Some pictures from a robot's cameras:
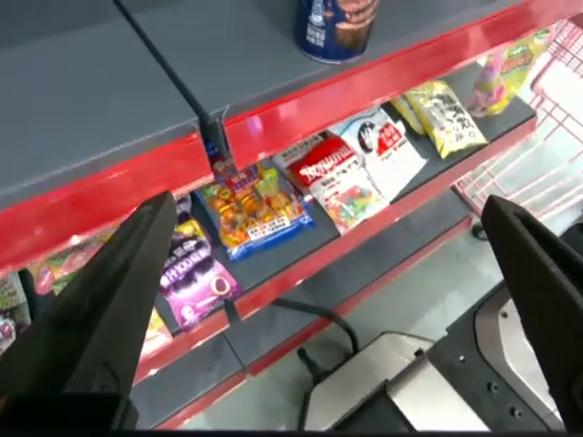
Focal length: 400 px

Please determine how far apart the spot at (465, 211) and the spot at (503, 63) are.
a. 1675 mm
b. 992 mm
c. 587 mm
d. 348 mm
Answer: c
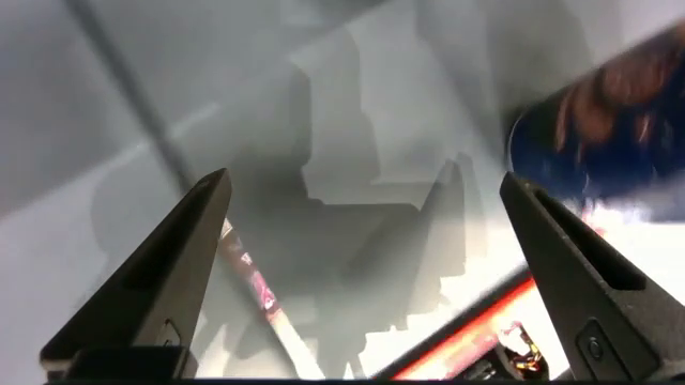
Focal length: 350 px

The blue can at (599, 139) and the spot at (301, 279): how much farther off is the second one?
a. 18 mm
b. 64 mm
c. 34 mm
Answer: c
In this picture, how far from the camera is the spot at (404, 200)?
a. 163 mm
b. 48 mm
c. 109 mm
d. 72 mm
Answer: a
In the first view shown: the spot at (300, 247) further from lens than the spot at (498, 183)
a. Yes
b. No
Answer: b
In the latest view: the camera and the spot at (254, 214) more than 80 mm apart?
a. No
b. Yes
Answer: b
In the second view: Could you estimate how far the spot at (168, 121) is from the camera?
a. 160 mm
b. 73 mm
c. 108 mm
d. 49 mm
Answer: a
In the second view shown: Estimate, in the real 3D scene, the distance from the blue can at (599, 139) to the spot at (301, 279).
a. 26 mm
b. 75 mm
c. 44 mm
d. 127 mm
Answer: d
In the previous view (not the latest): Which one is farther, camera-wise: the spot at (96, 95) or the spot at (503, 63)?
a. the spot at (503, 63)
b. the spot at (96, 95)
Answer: a
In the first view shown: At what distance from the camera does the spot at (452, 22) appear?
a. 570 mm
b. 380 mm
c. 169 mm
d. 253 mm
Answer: b
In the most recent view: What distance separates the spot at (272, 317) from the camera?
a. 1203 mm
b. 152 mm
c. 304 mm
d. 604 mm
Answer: b
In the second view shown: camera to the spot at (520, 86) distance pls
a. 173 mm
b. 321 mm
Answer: a
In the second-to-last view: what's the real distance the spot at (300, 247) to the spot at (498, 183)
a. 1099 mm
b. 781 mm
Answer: a
